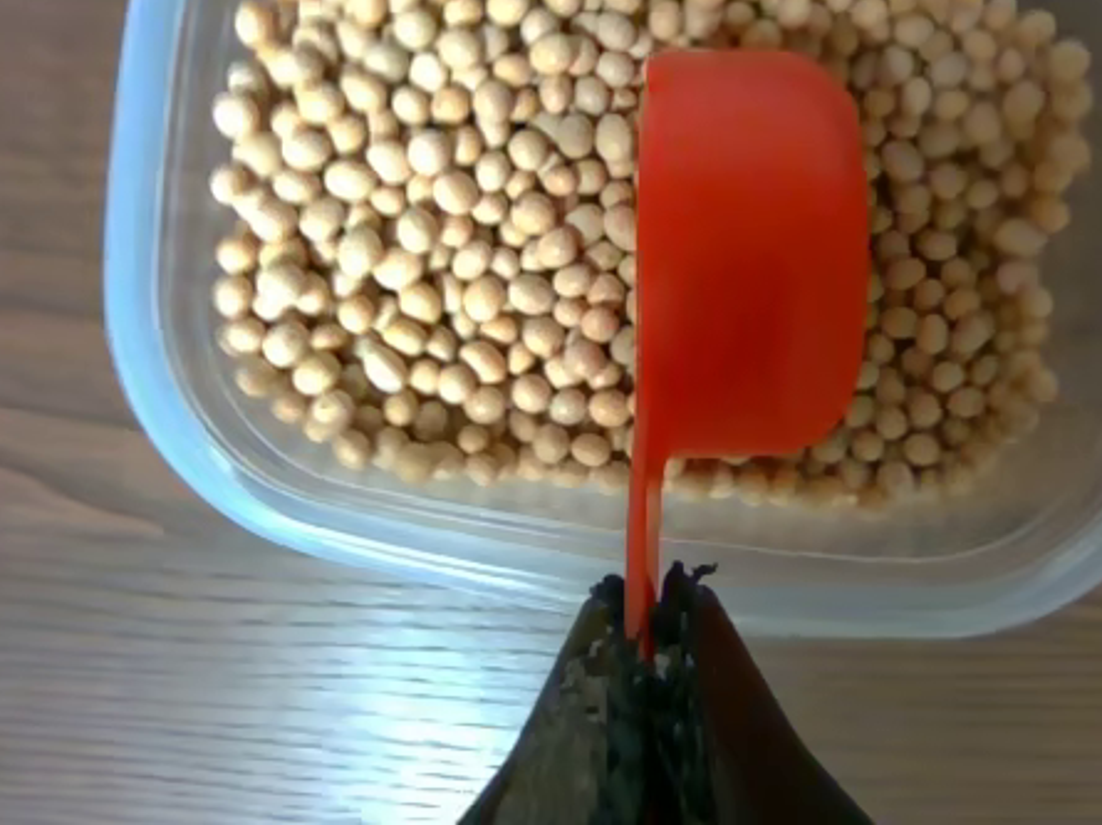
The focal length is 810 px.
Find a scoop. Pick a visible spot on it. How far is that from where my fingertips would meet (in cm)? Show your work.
Where the fingertips would meet: pixel (629, 670), depth ≈ 9.5 cm
Scoop: pixel (751, 167), depth ≈ 10.1 cm
Forward = object depth - fingertip depth = 10.1 - 9.5 = 0.6 cm
Right of the fingertips ≈ 1.5 cm
Down from the fingertips ≈ -6.1 cm
Distance = sqrt(forward^2 + right^2 + down^2) = sqrt(0.6^2 + 1.5^2 + (-6.1)^2) = 6.3 cm
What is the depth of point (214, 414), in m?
0.12
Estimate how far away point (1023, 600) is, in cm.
11.8
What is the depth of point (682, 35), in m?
0.13
